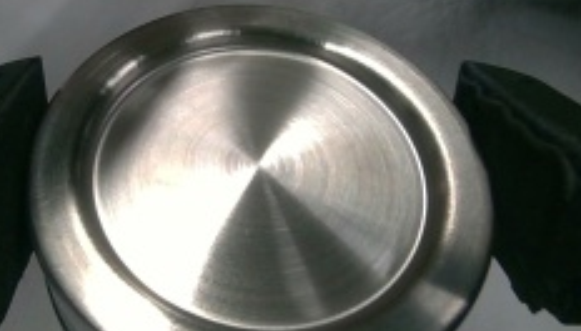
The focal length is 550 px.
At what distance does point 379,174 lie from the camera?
3.36 inches

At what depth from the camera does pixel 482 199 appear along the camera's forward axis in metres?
0.085

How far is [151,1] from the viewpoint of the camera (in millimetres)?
196

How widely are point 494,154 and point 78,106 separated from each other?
6.7 cm

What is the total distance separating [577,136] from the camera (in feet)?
0.266

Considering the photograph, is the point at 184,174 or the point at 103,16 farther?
the point at 103,16

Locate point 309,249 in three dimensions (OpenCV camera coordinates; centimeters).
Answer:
(0.2, 1.2, 7.8)

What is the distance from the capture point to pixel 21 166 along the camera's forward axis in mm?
82

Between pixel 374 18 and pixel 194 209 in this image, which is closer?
pixel 194 209

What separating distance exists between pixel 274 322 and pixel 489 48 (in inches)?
6.83

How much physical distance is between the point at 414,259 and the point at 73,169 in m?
0.050

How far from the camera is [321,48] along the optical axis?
9.4 cm

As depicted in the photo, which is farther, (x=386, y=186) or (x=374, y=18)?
(x=374, y=18)

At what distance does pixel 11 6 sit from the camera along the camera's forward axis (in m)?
0.183

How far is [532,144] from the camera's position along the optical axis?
8.6cm

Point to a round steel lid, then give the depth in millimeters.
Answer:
[259, 209], 80 millimeters

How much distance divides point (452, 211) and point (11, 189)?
66mm

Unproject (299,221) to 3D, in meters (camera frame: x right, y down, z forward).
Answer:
(0.001, 0.008, 0.080)
